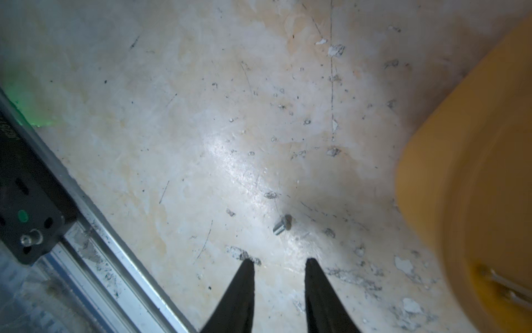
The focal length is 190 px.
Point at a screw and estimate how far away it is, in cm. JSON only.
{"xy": [283, 226], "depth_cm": 12.8}
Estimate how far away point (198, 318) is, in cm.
15.6
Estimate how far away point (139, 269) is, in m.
0.159
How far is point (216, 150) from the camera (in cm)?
13.4
